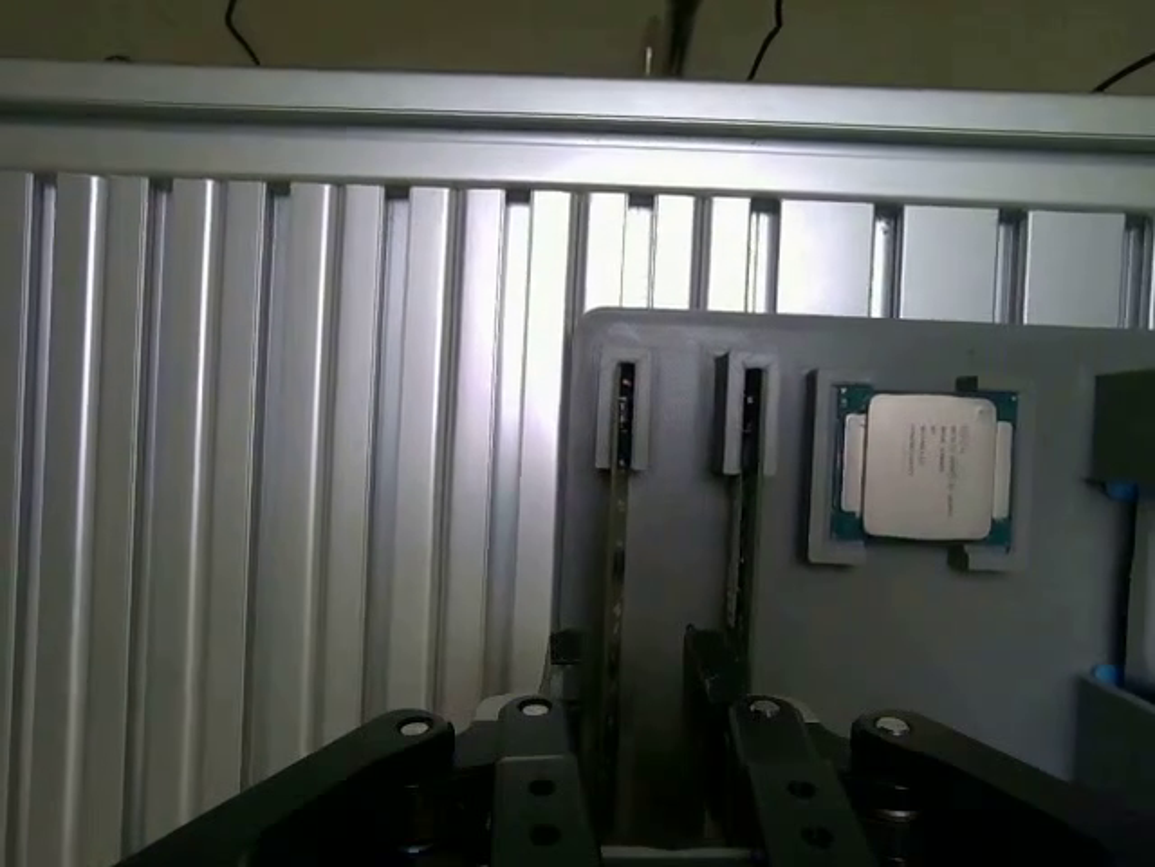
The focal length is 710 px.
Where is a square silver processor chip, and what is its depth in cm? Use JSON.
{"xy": [928, 479], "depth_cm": 20.5}
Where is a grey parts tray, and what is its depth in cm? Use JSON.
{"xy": [984, 651], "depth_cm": 21.8}
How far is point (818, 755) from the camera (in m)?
0.091
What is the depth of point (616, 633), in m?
0.219
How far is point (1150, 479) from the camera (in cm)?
19.2
